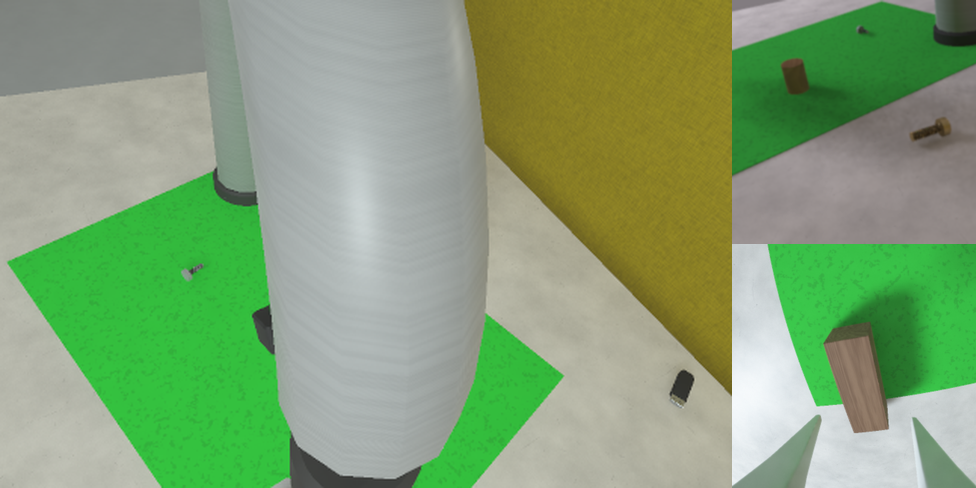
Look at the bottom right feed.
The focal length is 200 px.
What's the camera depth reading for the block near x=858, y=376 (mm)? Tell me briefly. Depth: 171 millimeters.
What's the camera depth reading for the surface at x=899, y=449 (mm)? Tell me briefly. Depth: 275 millimeters.
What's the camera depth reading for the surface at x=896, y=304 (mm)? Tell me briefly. Depth: 174 millimeters.
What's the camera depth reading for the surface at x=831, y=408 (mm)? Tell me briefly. Depth: 245 millimeters.
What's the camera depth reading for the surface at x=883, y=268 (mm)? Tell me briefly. Depth: 160 millimeters.
